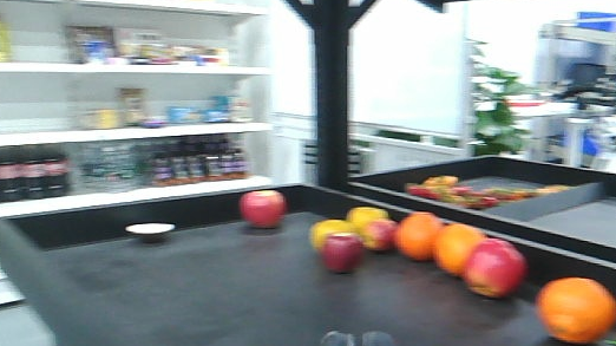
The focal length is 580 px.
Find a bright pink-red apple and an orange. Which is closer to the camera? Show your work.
Bright pink-red apple: pixel (495, 272), depth ~ 93.1 cm
Orange: pixel (576, 308), depth ~ 77.6 cm
Compare the depths: 77.6 < 93.1
Answer: orange
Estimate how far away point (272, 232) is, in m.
1.307
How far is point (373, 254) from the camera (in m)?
1.171
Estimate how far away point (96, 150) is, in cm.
286.4
